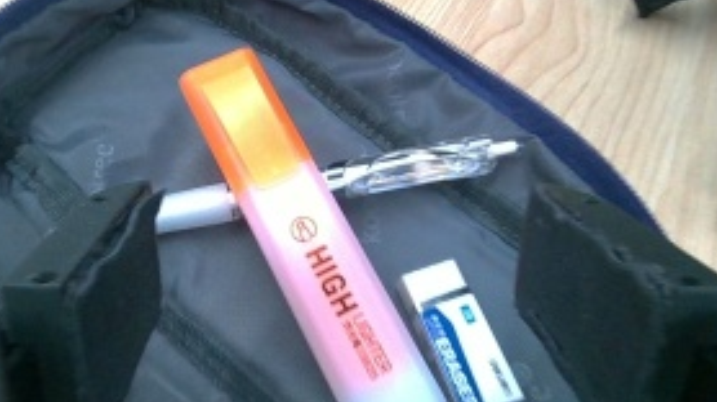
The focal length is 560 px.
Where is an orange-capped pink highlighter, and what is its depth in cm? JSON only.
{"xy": [313, 269], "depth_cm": 15.1}
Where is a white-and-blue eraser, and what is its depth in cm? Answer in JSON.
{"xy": [460, 341], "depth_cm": 15.5}
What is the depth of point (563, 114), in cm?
21.6
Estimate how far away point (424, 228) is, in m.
0.180
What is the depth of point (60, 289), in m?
0.073
